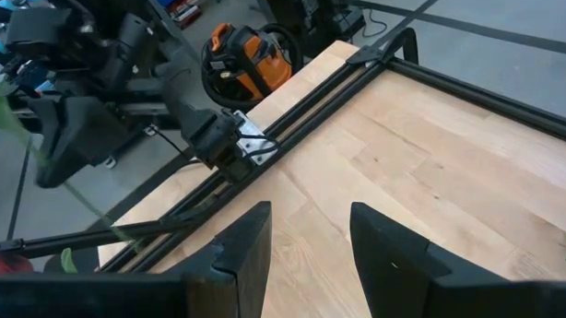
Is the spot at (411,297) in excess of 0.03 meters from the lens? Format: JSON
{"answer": true}
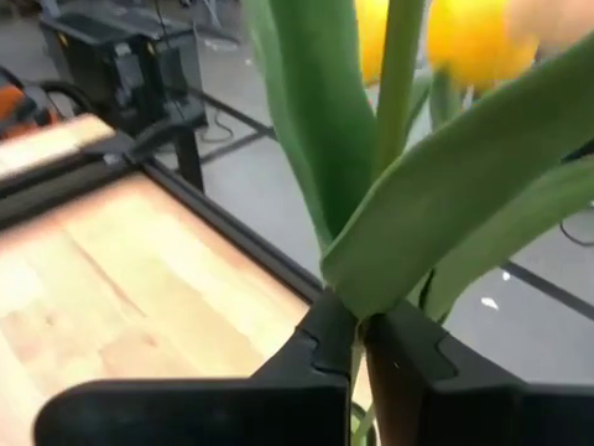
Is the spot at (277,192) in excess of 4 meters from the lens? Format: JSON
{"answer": false}
